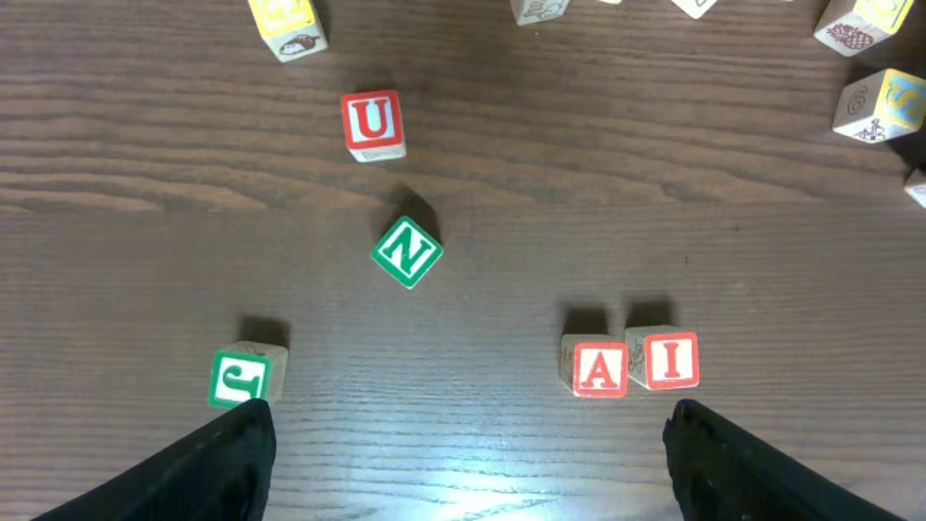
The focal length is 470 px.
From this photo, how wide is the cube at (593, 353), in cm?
around 3.7 cm
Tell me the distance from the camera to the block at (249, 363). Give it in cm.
around 24.7 cm
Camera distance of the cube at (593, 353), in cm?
around 25.5 cm
